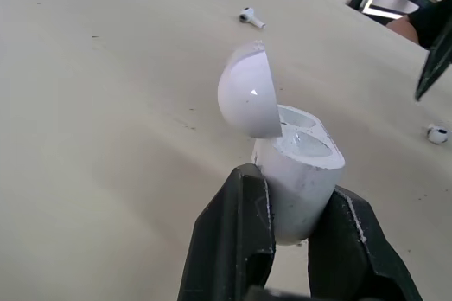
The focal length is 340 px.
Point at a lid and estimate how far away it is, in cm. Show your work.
Pixel: (247, 101)
Endpoints: (236, 50), (255, 138)
Span in pixels = sqrt((255 - 236)^2 + (138 - 50)^2) = 90 px
Actual span ≈ 2.1 cm
Depth = focal length * actual span / span in pixels = 340 * 2.1 / 90 = 7.9 cm
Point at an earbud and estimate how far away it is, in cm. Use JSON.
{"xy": [247, 16], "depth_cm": 33.6}
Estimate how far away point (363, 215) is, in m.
0.074
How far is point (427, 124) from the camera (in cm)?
32.4
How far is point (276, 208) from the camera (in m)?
0.082
